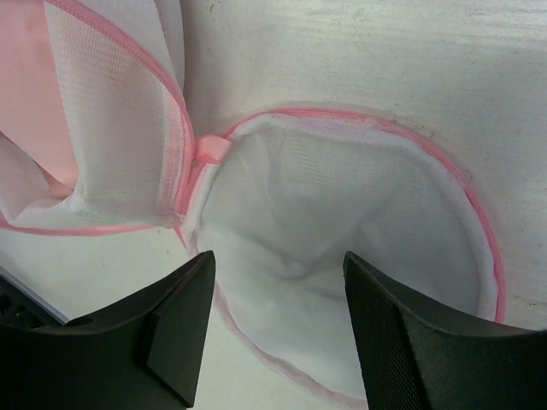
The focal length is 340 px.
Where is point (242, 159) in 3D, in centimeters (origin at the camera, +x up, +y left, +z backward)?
(2.6, 2.0, -17.4)

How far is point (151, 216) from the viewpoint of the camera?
0.18 m

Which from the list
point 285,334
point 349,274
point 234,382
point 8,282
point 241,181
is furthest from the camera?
point 8,282

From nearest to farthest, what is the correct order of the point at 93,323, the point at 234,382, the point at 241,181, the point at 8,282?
1. the point at 93,323
2. the point at 241,181
3. the point at 234,382
4. the point at 8,282

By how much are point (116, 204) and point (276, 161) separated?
0.08 m

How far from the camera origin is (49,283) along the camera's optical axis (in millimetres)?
412

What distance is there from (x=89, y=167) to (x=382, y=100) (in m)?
0.12

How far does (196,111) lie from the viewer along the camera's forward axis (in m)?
0.19

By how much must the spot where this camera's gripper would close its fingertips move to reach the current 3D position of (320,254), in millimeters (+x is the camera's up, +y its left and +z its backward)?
(-5, -21, -21)

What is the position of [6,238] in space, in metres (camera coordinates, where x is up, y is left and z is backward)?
(-0.039, 0.373, -0.452)

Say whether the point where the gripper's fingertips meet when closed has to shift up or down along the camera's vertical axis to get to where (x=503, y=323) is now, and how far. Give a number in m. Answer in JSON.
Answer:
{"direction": "down", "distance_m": 0.027}

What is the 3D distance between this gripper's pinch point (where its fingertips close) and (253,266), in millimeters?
56

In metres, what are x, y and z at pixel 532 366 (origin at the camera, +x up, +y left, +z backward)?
(-0.020, -0.032, -0.042)

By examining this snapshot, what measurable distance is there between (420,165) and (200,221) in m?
0.13

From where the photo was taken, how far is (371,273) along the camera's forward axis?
0.370 feet

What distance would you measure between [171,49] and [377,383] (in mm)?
157

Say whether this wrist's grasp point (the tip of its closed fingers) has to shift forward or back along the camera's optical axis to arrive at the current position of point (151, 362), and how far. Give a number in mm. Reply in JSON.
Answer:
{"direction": "back", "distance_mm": 73}

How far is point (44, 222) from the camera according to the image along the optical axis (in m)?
0.17

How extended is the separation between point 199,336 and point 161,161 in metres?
0.09

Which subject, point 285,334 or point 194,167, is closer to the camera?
point 194,167

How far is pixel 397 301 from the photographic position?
0.287 ft

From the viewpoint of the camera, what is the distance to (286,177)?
0.545ft

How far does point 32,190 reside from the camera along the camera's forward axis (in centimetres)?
18.3

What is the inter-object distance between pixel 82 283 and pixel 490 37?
0.40m

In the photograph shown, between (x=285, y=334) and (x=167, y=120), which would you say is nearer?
(x=167, y=120)

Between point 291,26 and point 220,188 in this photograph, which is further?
point 220,188

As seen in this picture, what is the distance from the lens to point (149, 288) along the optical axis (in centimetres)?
10.0
